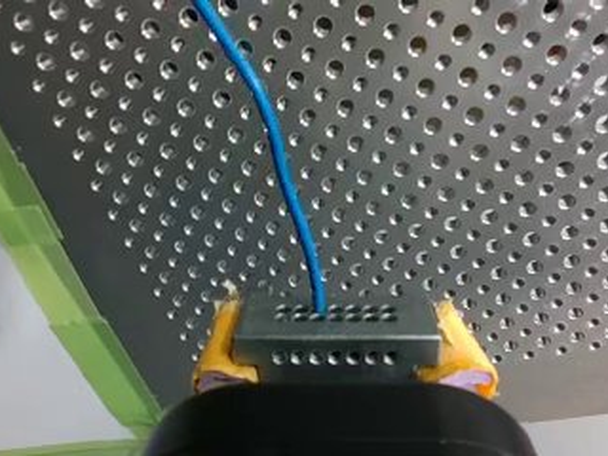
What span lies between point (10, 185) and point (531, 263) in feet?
1.004

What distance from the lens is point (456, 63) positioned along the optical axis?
0.271 m

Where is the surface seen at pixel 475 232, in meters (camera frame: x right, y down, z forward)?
(0.098, 0.003, 0.323)

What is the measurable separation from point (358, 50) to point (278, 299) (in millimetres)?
181

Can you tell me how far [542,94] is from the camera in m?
0.273

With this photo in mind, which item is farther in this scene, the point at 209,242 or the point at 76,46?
the point at 209,242

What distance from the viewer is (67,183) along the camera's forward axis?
1.100ft

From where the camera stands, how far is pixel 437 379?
0.110 metres

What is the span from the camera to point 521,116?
0.920 ft

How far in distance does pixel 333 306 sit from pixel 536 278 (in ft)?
0.813

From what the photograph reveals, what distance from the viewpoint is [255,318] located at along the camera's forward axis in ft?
0.388

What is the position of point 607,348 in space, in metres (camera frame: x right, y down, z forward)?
(0.192, 0.076, 0.355)

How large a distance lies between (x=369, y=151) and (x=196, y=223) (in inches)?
4.39

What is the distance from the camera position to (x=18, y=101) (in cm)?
31.0

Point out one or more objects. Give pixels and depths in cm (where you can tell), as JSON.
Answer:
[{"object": "blue cable", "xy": [284, 164]}, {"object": "grey metal connector", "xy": [339, 352], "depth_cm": 11.2}]

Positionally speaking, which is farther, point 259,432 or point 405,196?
point 405,196

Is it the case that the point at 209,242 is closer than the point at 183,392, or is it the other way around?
the point at 209,242

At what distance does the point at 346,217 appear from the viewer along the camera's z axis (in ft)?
1.065
